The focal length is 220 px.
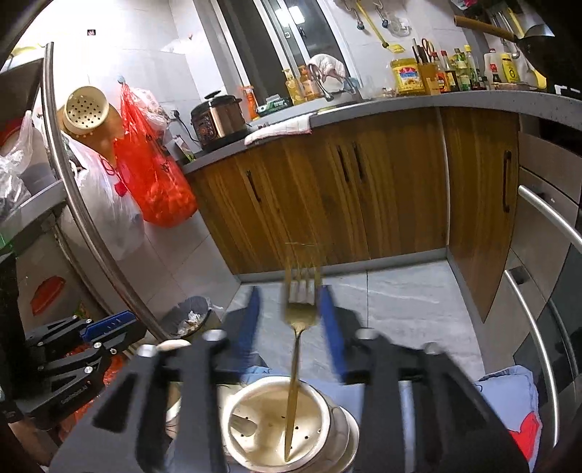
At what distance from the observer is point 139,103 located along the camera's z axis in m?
0.671

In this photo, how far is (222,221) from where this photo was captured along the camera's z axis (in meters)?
1.129

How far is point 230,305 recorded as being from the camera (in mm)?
1242

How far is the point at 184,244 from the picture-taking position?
100.4 centimetres

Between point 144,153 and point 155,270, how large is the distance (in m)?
0.473

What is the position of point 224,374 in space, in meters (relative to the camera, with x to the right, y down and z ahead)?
(-0.024, 0.051, 0.070)

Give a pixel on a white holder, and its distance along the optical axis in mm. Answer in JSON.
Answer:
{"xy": [327, 418], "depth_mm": 109}

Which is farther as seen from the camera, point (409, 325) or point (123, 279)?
point (409, 325)

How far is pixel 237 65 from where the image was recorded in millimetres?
1249

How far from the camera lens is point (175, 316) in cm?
85.2

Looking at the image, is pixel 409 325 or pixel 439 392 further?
pixel 409 325

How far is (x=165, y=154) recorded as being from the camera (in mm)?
784

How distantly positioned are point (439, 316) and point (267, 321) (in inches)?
31.19

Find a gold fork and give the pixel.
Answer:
[297,349]

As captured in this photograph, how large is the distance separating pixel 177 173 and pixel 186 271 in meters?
0.459

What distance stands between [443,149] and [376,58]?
0.746m

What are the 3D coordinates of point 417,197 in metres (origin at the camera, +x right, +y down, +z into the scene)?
(0.543, -0.176, 0.823)

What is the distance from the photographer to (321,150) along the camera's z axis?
2.715 feet

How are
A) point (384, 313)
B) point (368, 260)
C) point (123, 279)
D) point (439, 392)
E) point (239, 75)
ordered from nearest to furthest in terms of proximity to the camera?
point (439, 392) → point (123, 279) → point (384, 313) → point (368, 260) → point (239, 75)
